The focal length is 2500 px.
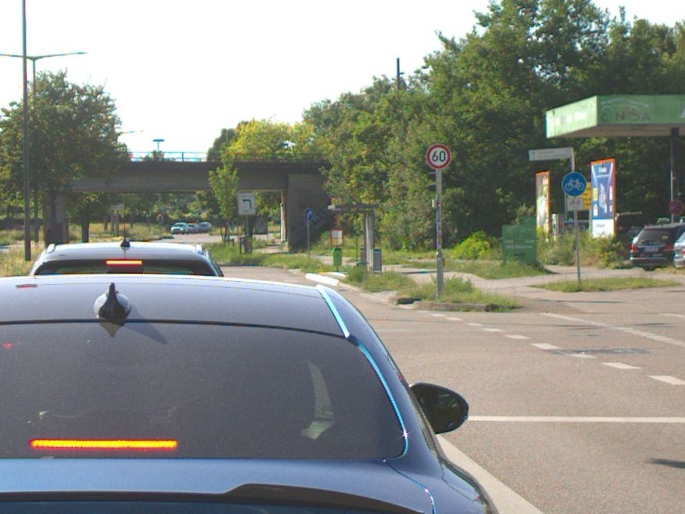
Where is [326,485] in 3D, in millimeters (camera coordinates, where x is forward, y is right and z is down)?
(4932, -31, 448)

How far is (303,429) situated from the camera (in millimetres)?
5040

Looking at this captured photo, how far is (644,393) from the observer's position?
2474cm

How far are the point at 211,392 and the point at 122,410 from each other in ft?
0.87

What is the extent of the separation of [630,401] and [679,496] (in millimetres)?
8243

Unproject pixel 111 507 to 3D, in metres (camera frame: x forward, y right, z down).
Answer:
(4.66, -0.43, 0.47)

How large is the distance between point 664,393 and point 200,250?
377 inches

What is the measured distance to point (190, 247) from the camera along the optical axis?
53.6 ft

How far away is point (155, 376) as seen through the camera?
16.7 feet

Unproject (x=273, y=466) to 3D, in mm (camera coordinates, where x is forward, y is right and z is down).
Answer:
(4762, -132, 395)

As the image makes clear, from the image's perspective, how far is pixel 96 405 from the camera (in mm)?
4706

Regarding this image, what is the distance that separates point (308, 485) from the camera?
491 centimetres

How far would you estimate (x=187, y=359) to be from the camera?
5.22 m

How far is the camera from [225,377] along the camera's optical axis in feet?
17.3

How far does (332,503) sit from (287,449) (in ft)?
0.71

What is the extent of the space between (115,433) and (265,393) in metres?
0.43

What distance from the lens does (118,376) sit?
5.05 meters
